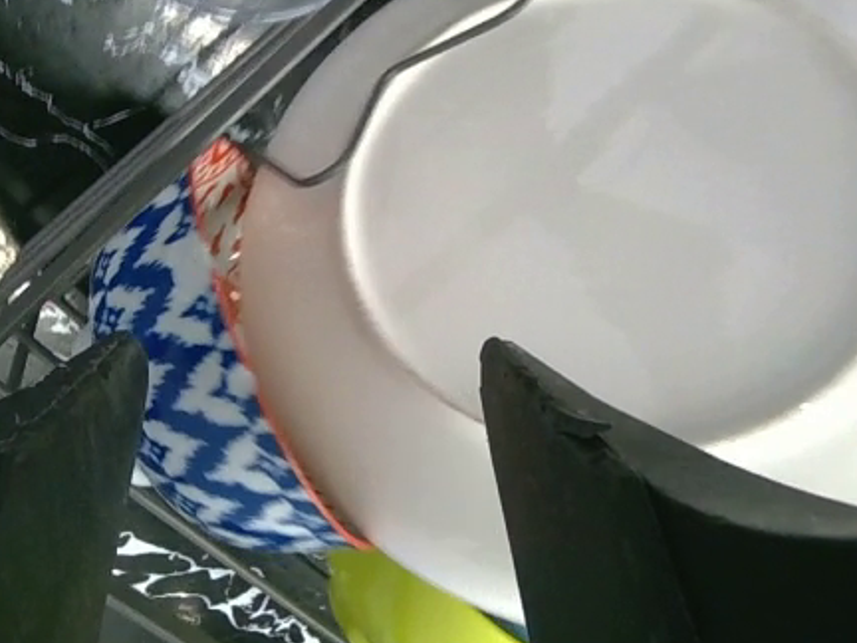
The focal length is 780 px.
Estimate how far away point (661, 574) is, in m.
0.071
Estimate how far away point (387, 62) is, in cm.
22.3
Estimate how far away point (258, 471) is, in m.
0.162
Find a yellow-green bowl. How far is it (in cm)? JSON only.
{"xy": [417, 636], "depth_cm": 23.0}
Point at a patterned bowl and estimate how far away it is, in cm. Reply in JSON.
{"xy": [215, 461], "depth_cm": 16.3}
